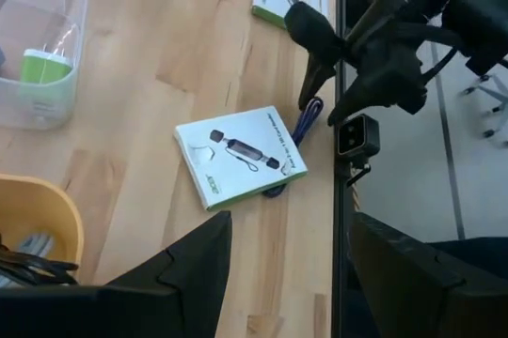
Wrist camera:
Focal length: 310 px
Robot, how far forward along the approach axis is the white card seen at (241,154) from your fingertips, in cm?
That'd be 19.8 cm.
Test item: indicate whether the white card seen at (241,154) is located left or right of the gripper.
From what I can see, left.
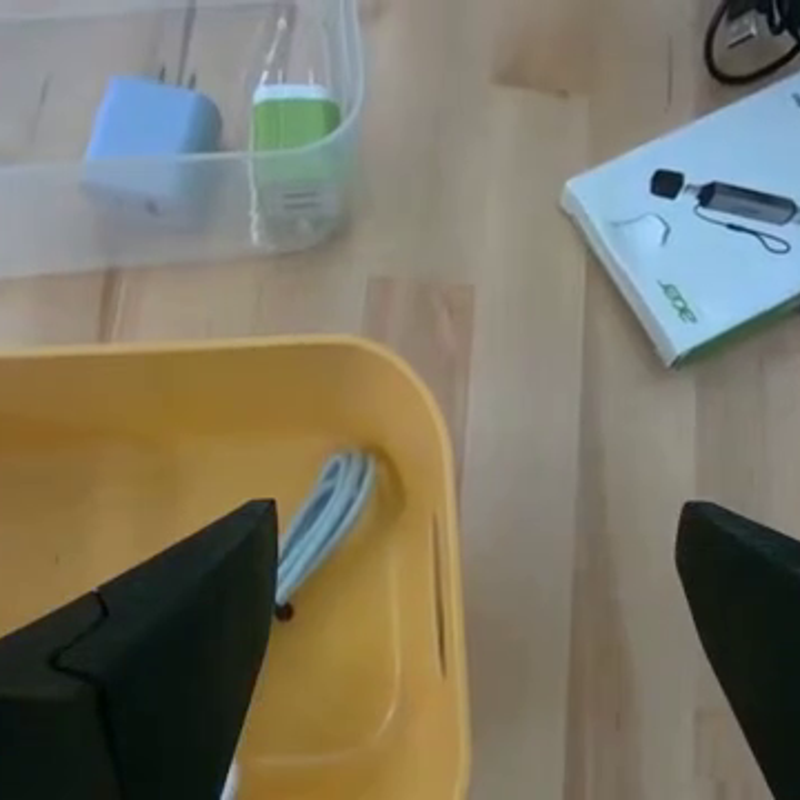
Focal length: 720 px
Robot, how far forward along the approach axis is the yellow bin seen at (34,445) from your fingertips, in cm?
That'd be 14.3 cm.
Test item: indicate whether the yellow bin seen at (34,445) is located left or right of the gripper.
From what I can see, left.
